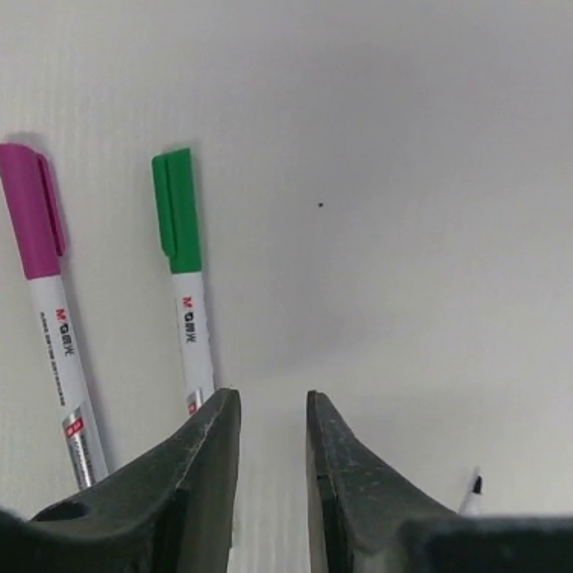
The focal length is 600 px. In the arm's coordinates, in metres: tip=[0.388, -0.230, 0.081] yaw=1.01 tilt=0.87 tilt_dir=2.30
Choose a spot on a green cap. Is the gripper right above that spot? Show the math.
Green cap: at (172, 170)
Spot straight below the gripper: (246, 376)
Gap right in the picture ≈ -0.026 m
Gap up in the picture ≈ 0.070 m
Picture right, in the arm's axes = (cos(yaw), sin(yaw)) = (cos(1.01), sin(1.01)) = (0.532, 0.847)
Picture up, in the arm's axes = (-sin(yaw), cos(yaw)) = (-0.847, 0.532)
Move = gap right × picture right + gap up × picture up = -0.026 × (0.532, 0.847) + 0.070 × (-0.847, 0.532) = (-0.073, 0.015) m
Target = tip + move = (0.388, -0.230) + (-0.073, 0.015) = (0.315, -0.215) m
Length of the move = √((-0.073)² + 0.015²) = 0.075 m
Lined up (within 0.02 m)? 0.075 ≥ 0.02, so no
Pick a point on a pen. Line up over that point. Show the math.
Pen: at (23, 169)
Spot straight below the gripper: (246, 376)
Gap right in the picture ≈ -0.071 m
Gap up in the picture ≈ 0.068 m
Picture right, in the arm's axes = (cos(yaw), sin(yaw)) = (cos(1.01), sin(1.01)) = (0.532, 0.847)
Picture up, in the arm's axes = (-sin(yaw), cos(yaw)) = (-0.847, 0.532)
Move = gap right × picture right + gap up × picture up = -0.071 × (0.532, 0.847) + 0.068 × (-0.847, 0.532) = (-0.095, -0.024) m
Target = tip + move = (0.388, -0.230) + (-0.095, -0.024) = (0.293, -0.254) m
Length of the move = √((-0.095)² + (-0.024)²) = 0.098 m
Lined up before the move (within 0.02 m)? 0.098 ≥ 0.02, so no
